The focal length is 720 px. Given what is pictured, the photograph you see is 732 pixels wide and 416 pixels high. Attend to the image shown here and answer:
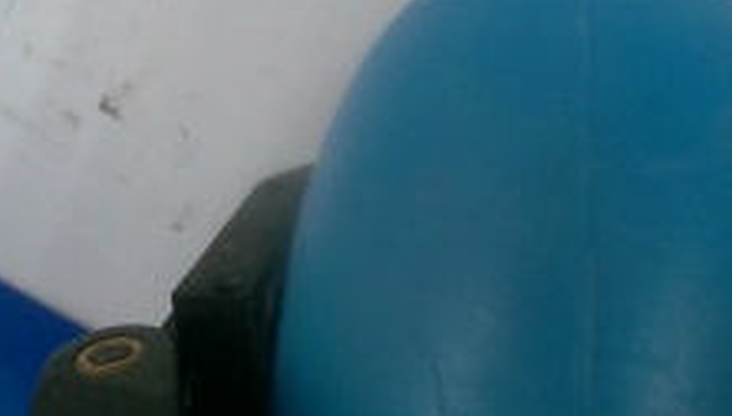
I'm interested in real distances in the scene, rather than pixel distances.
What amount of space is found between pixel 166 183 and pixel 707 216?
194 mm

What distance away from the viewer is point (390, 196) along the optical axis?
76 millimetres

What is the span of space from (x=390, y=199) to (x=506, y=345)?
20 mm

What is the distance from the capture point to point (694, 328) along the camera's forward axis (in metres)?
0.06

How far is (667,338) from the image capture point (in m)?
0.06

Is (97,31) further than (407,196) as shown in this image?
Yes

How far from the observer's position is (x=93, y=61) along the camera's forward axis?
0.23m

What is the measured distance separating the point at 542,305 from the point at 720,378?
0.057 ft

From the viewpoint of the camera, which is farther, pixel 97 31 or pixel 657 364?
pixel 97 31

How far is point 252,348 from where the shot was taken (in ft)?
0.26

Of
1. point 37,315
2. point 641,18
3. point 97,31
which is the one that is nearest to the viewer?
point 641,18

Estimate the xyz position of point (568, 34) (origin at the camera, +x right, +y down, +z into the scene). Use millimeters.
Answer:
(24, -20, 81)

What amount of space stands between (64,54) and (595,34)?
0.631 feet

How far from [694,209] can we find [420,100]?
0.03 meters

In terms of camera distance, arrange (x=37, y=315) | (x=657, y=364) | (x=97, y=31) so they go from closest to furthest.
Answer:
(x=657, y=364), (x=97, y=31), (x=37, y=315)

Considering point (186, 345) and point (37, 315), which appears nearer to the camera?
point (186, 345)

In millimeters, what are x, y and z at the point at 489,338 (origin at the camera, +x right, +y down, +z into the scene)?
(12, 12, 66)

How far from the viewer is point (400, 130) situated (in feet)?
0.26

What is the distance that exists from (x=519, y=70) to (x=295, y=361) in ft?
0.13

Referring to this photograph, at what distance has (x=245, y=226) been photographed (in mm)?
93

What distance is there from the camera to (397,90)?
0.08 m

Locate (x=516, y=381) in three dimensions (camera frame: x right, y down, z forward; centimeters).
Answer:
(1.4, 1.5, 6.4)

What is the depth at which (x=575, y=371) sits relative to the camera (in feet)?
0.21
